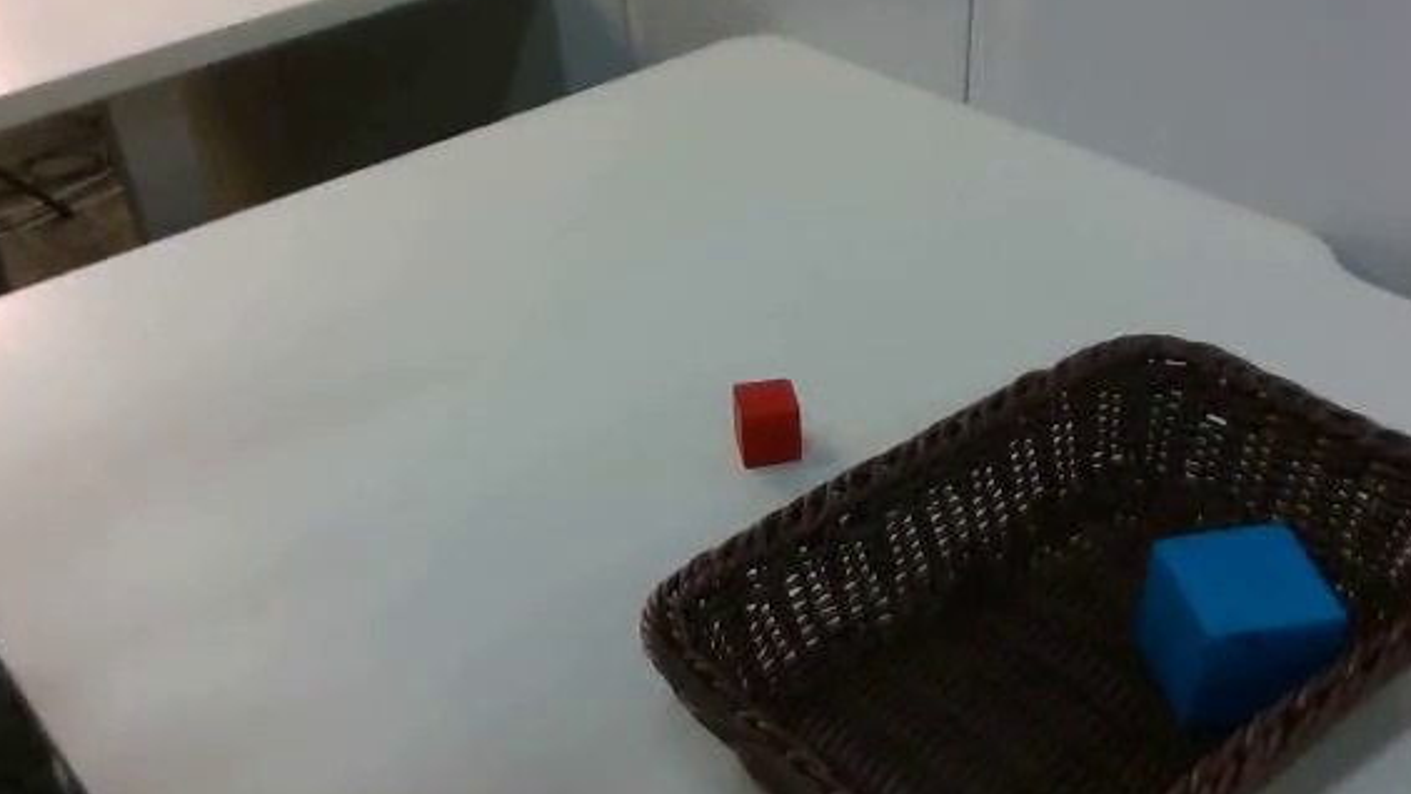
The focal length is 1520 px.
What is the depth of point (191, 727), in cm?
60.3
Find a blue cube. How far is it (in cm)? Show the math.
Position in the image: (1239, 617)
Endpoints: (1148, 660), (1317, 569)
Apparent size = sqrt((1317 - 1148)**2 + (660 - 569)**2) = 192 px
Real size ~ 6.9 cm
Depth = focal length * real size / apparent size = 1520 * 6.9 / 192 = 54.6 cm
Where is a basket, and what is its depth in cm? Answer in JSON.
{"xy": [735, 660], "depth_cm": 56.3}
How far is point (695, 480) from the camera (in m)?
0.717
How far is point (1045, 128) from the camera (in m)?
0.997
